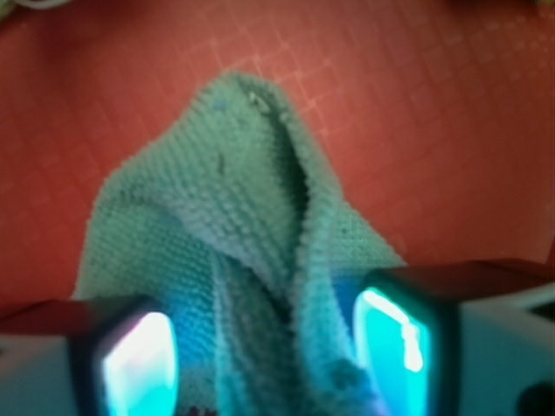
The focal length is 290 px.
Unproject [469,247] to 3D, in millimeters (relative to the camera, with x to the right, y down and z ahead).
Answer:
(63, 13, 94)

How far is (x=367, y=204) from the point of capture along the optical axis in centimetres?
9.0

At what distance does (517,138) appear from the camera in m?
0.093

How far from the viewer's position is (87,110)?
8.0 centimetres

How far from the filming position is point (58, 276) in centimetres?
8.4

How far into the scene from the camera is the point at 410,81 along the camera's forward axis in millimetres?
89

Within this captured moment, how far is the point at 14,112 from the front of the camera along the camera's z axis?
7.8cm

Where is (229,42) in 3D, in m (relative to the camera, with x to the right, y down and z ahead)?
(-0.014, -0.049, 0.083)

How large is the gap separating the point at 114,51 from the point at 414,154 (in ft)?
0.314

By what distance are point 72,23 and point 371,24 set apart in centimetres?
9.1

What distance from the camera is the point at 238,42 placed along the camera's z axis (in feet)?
0.273

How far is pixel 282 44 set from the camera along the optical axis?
3.32 inches

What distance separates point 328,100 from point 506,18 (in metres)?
0.070

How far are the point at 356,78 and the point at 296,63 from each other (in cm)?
1.8

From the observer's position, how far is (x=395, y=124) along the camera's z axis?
8.9 centimetres

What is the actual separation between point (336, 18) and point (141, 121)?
6.6 cm

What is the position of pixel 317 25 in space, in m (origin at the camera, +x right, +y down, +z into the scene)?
(0.012, -0.054, 0.085)

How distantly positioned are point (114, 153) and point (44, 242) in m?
0.036
